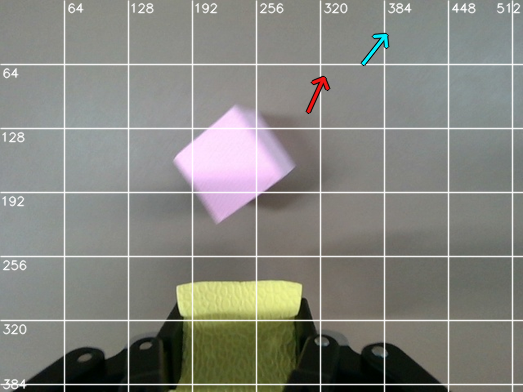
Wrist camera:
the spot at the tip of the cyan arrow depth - 24.5 centimetres.
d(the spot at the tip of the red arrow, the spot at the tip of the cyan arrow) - 5.6 centimetres.
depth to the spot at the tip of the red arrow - 26.1 centimetres.
